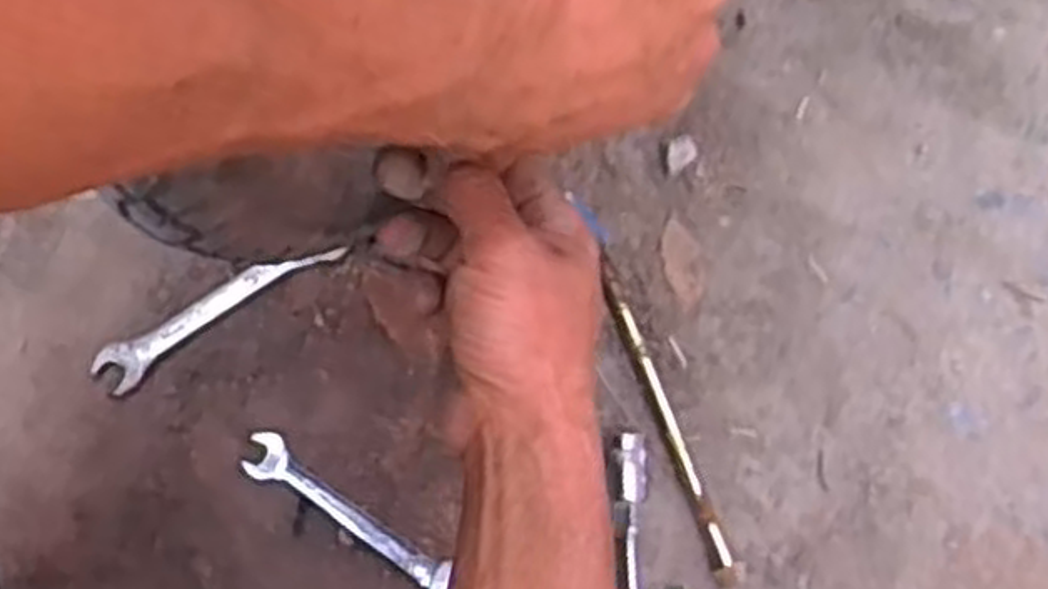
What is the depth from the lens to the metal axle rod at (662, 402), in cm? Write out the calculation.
Edge pixels: (603, 252), (733, 584)
True size parallel to the image plane ≈ 18.5 cm
Size in pixels = √((733 − 603)² + (584 − 252)²) = 357 px
Focal length ≈ 1210 px
Distance = focal length × true size ÷ size in pixels = 1210 × 18.5 ÷ 357 = 62.7 cm
